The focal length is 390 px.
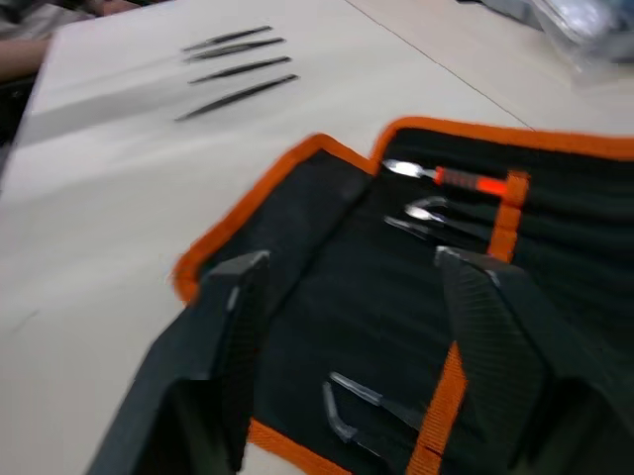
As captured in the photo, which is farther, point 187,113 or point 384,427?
point 187,113

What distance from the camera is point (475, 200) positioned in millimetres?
218

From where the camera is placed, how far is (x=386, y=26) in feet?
1.421

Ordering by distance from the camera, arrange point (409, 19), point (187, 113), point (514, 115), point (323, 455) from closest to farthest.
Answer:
1. point (323, 455)
2. point (514, 115)
3. point (187, 113)
4. point (409, 19)

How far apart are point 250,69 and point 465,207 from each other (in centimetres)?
28.4

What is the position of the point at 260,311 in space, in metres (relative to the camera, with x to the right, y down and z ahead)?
(-0.012, 0.016, 0.082)

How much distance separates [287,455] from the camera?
0.505 feet

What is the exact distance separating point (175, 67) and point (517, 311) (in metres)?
0.454

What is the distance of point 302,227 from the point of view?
0.218 m

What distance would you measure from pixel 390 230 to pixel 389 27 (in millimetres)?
314

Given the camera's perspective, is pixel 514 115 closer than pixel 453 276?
No

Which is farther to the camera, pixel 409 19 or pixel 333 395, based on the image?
pixel 409 19

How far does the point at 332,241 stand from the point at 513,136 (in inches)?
4.52

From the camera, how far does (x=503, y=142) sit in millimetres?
215

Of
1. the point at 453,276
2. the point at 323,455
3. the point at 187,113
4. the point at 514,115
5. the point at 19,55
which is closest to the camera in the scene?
the point at 453,276

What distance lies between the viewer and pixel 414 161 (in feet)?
0.792

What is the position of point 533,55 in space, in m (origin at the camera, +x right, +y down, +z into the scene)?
(0.194, -0.161, 0.344)

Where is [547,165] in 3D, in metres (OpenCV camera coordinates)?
(0.120, -0.037, 0.201)

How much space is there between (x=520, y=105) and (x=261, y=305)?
292 millimetres

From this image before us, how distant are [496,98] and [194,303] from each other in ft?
1.020

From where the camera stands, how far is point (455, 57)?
1.184 ft

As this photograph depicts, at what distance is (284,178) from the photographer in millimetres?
232

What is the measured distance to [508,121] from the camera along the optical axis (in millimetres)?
282
